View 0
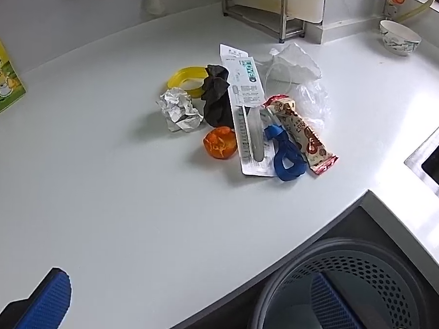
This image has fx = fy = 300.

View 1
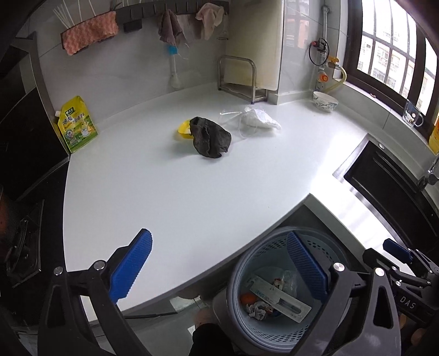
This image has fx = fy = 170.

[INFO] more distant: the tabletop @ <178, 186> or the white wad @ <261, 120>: white wad
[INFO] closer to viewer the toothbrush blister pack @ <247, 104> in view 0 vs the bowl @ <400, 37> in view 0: toothbrush blister pack
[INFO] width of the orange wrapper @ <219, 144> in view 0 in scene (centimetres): 4.4
